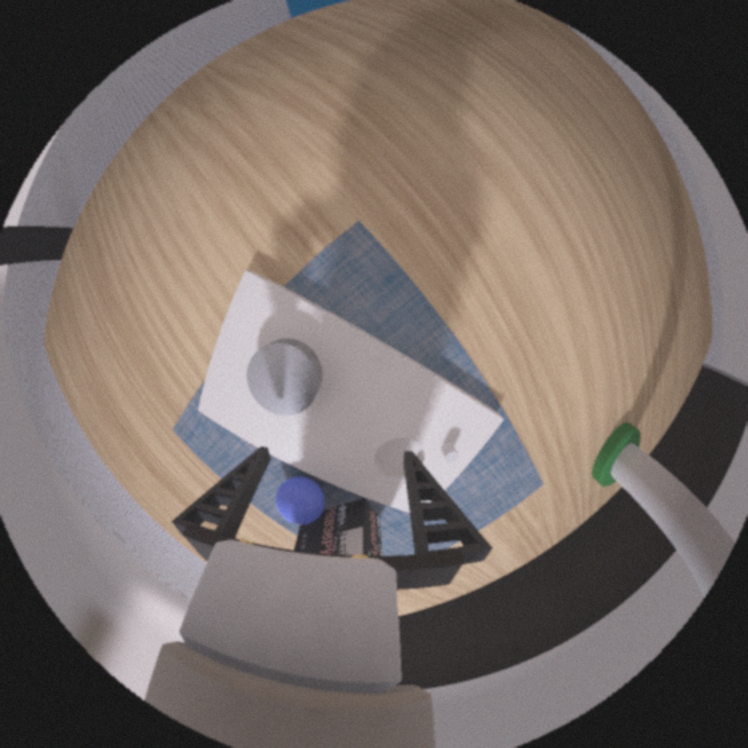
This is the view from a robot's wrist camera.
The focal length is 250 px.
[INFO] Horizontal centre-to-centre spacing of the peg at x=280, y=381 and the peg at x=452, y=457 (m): 0.123
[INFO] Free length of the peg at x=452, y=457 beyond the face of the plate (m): 0.012
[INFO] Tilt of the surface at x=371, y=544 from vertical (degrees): 0
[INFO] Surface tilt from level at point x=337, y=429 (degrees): 0
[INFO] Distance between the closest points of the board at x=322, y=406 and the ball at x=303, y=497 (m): 0.006
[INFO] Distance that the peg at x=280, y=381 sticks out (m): 0.016
